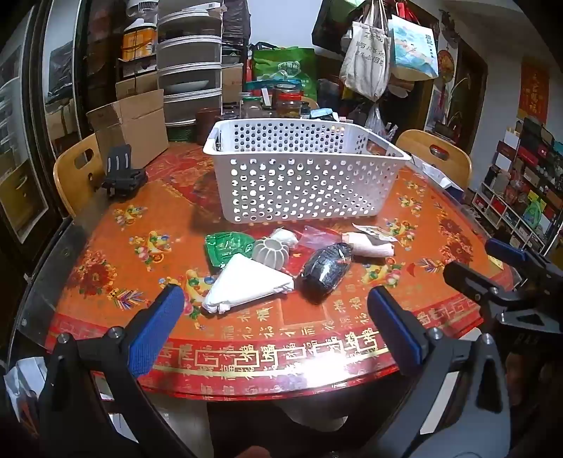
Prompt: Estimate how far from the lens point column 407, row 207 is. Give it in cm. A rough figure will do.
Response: From the lens, point column 407, row 207 is about 40 cm away.

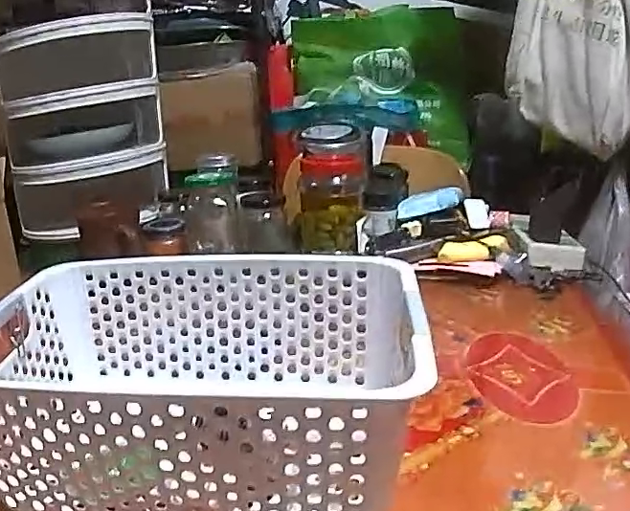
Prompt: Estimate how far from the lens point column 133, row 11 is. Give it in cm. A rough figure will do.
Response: From the lens, point column 133, row 11 is about 78 cm away.

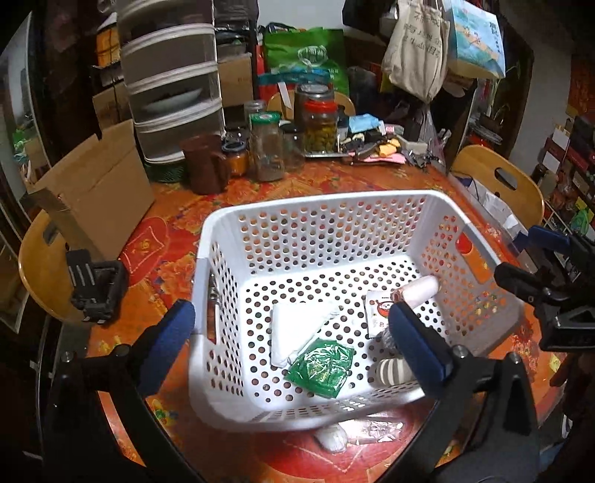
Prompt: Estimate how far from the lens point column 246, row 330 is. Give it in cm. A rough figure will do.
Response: From the lens, point column 246, row 330 is about 25 cm away.

